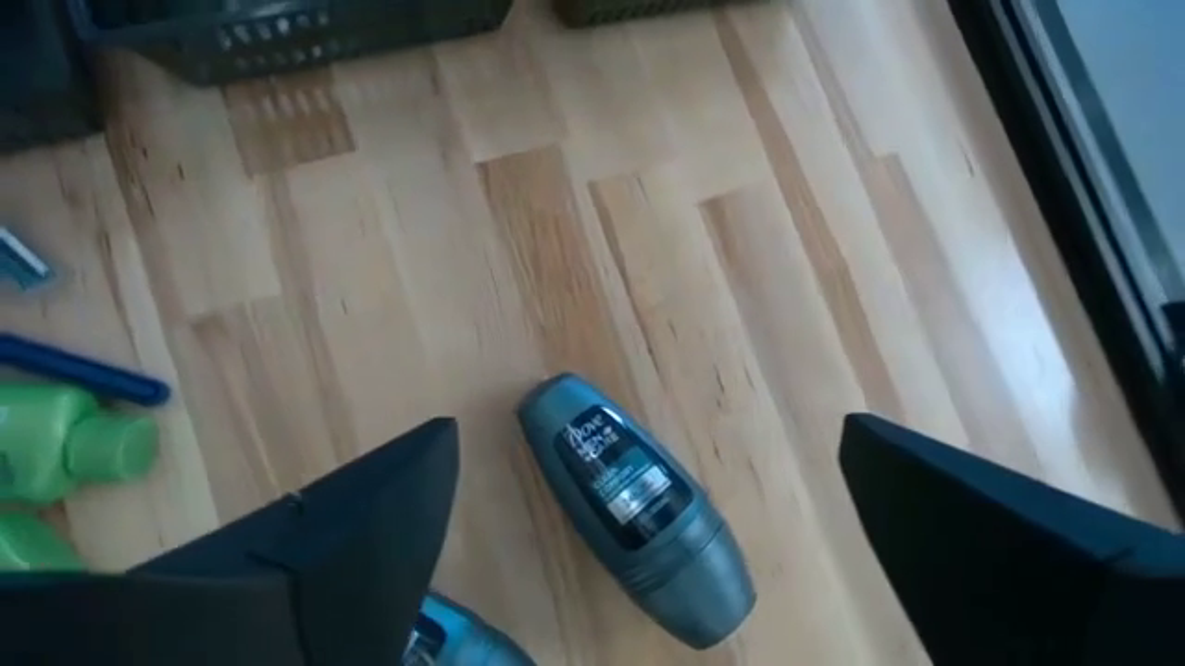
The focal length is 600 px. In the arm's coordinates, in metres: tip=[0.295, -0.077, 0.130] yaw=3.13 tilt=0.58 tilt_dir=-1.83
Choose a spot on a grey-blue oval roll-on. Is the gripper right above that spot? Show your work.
Grey-blue oval roll-on: at (636, 504)
Going straight down, the gripper lands at: (587, 446)
Offset right in the picture ≈ 0.016 m
Offset up in the picture ≈ -0.019 m
Picture right, in the arm's axes = (cos(yaw), sin(yaw)) = (cos(3.13), sin(3.13)) = (-1.000, 0.012)
Picture up, in the arm's axes = (-sin(yaw), cos(yaw)) = (-0.012, -1.000)
Move = offset right × picture right + offset up × picture up = 0.016 × (-1.000, 0.012) + (-0.019) × (-0.012, -1.000) = (-0.016, 0.019) m
New position = tip + move = (0.295, -0.077) + (-0.016, 0.019) = (0.279, -0.058) m
Length of the move = √((-0.016)² + 0.019²) = 0.025 m
Lined up (within 0.02 m)? 0.025 ≥ 0.02, so no
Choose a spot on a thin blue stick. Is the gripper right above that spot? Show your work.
Thin blue stick: at (84, 370)
Going straight down, the gripper lands at: (587, 446)
Offset right in the picture ≈ -0.172 m
Offset up in the picture ≈ 0.025 m
Picture right, in the arm's axes = (cos(yaw), sin(yaw)) = (cos(3.13), sin(3.13)) = (-1.000, 0.012)
Picture up, in the arm's axes = (-sin(yaw), cos(yaw)) = (-0.012, -1.000)
Move = offset right × picture right + offset up × picture up = -0.172 × (-1.000, 0.012) + 0.025 × (-0.012, -1.000) = (0.172, -0.027) m
New position = tip + move = (0.295, -0.077) + (0.172, -0.027) = (0.467, -0.104) m
Length of the move = √(0.172² + (-0.027)²) = 0.174 m
Lined up (within 0.02 m)? 0.174 ≥ 0.02, so no
